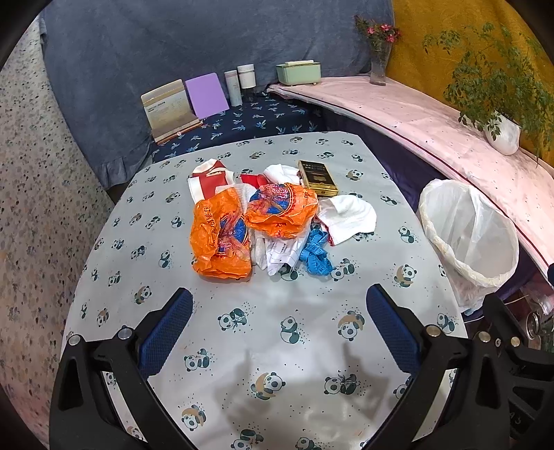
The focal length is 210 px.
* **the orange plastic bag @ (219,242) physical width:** 8.7 cm
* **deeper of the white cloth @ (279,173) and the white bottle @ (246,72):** The white bottle
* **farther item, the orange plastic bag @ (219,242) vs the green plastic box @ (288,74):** The green plastic box
